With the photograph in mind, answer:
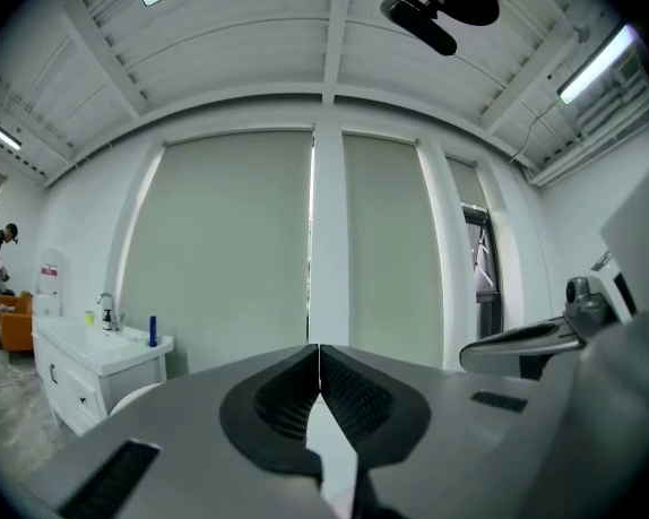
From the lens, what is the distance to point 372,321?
104.4cm

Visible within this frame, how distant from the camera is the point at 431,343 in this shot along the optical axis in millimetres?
1052

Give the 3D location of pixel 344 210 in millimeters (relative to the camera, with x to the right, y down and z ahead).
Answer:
(122, -300, 1033)

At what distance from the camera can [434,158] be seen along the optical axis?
48.49 inches

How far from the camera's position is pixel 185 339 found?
860mm

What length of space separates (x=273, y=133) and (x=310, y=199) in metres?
0.780

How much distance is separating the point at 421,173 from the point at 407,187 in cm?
26.3

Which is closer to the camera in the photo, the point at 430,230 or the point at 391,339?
the point at 391,339

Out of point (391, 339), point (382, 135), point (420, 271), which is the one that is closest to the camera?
point (391, 339)

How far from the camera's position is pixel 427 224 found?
1.249 meters

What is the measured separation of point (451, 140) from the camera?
1.300 m

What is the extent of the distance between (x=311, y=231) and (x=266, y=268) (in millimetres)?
362

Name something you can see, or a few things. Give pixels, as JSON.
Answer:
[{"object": "blue bottle", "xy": [153, 330]}]

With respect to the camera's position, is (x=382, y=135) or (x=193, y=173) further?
(x=382, y=135)

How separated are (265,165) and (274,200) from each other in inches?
13.51

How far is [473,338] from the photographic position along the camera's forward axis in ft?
2.937

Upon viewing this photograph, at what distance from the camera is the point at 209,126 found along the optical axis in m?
1.144

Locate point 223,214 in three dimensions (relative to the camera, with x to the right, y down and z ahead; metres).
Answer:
(-0.704, -0.320, 1.073)
